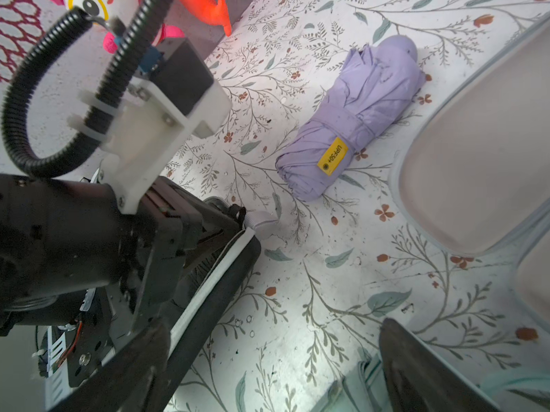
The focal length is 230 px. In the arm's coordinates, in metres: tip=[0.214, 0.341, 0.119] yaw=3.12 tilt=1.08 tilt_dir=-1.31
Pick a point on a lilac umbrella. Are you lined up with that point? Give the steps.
Lilac umbrella: at (377, 84)
Going straight down, the gripper lands at: (340, 342)
Offset right in the image ≈ 0.070 m
Offset up in the image ≈ 0.180 m
Image right, in the arm's axes = (cos(yaw), sin(yaw)) = (cos(3.12), sin(3.12)) = (-1.000, 0.022)
Image up, in the arm's axes = (-sin(yaw), cos(yaw)) = (-0.022, -1.000)
Move = offset right × image right + offset up × image up = 0.070 × (-1.000, 0.022) + 0.180 × (-0.022, -1.000) = (-0.074, -0.178) m
Goal = tip + move = (0.214, 0.341) + (-0.074, -0.178) = (0.140, 0.163) m
Length of the move = √((-0.074)² + (-0.178)²) = 0.193 m
Lined up (within 0.02 m)? 0.193 ≥ 0.02, so no
